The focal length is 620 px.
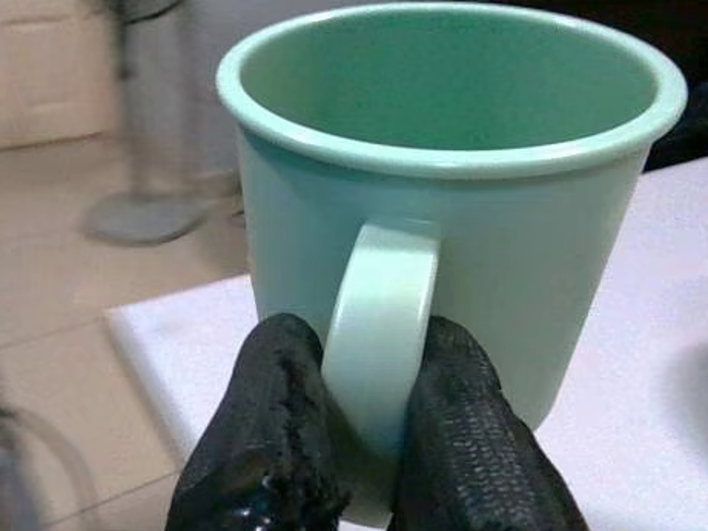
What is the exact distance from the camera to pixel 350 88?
0.492 ft

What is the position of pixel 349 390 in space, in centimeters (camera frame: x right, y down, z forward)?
(-0.1, 1.5, 7.5)

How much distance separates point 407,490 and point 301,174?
0.046m

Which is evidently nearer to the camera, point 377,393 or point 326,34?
point 377,393

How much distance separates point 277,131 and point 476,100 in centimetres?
7.4

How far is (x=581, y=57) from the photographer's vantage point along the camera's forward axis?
0.424 ft

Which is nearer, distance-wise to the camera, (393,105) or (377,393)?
(377,393)

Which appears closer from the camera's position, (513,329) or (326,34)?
(513,329)

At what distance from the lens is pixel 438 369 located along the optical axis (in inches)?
2.97

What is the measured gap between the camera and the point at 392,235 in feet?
0.279

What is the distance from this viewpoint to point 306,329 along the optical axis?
0.090m

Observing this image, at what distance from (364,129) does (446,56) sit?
0.083 feet

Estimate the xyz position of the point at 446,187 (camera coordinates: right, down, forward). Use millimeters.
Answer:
(12, -10, 83)

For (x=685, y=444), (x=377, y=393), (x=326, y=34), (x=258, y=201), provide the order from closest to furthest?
(x=377, y=393)
(x=258, y=201)
(x=326, y=34)
(x=685, y=444)

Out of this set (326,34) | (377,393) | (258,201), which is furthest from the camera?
(326,34)

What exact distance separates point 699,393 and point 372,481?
0.923ft

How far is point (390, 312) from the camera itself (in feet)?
0.249

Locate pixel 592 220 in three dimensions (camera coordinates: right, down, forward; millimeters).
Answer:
(36, -7, 97)

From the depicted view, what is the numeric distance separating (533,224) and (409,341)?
2.8 centimetres

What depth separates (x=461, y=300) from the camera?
9.7cm

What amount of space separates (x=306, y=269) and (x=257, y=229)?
0.051 feet

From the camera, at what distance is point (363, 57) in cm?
14.7

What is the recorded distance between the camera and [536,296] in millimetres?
103
